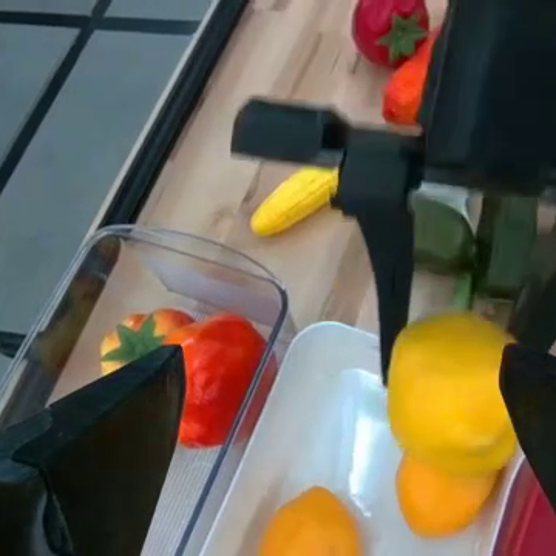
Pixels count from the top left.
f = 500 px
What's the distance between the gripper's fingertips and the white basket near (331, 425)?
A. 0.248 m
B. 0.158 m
A. 0.248 m
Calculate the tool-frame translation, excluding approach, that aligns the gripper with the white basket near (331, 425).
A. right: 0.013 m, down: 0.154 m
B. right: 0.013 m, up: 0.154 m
A. right: 0.013 m, down: 0.154 m
